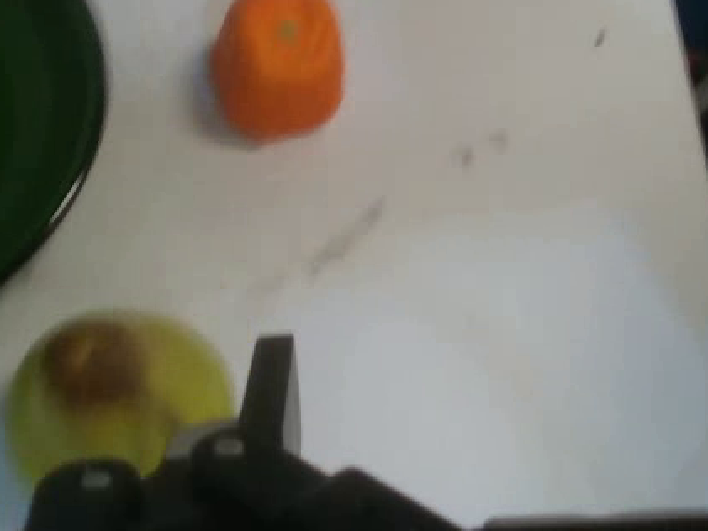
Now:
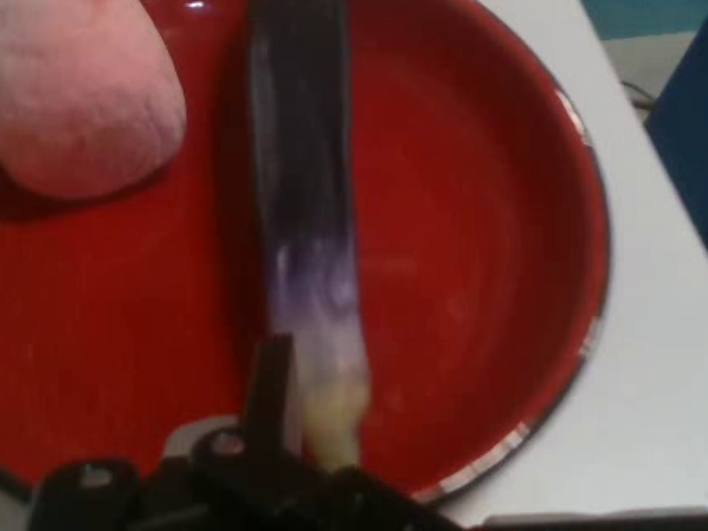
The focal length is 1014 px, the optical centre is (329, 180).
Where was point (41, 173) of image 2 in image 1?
out of view
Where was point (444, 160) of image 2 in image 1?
out of view
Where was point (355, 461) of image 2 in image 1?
out of view
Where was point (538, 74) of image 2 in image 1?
out of view
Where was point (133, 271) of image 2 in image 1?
out of view
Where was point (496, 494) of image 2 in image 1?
out of view
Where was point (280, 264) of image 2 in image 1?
out of view
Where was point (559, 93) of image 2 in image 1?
out of view
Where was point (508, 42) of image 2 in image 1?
out of view
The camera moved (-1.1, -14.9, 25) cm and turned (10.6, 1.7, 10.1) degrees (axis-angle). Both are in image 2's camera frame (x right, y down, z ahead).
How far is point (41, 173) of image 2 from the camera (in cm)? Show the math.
Same point in image 1: out of view, so can't triangulate
Depth by eye ≈ 33.3 cm
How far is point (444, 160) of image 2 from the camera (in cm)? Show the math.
Same point in image 1: out of view, so can't triangulate
Depth by eye ≈ 37.9 cm
